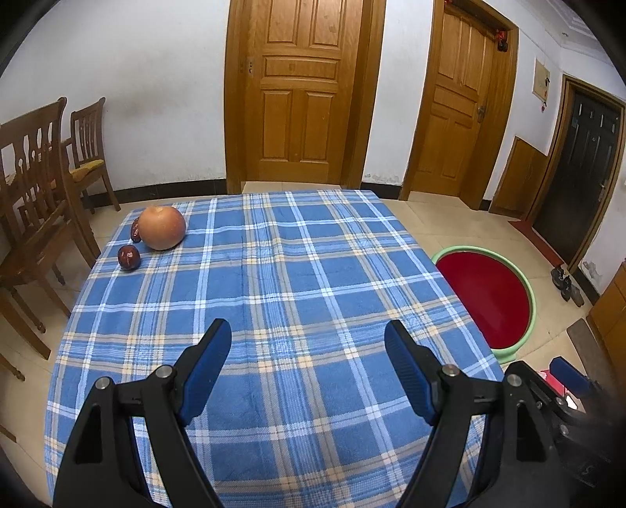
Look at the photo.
From where this photo was taken, how far away is the large orange fruit located at (161, 228)? I need it in cm.
29.0
Less than 70 cm between the lens and the surface at (305, 292)?
yes
Which sits further from the lens, the blue plaid tablecloth located at (273, 273) or the surface at (360, 351)?
blue plaid tablecloth located at (273, 273)
The surface at (260, 178) is how far from the camera? I need it in cm.
181.7
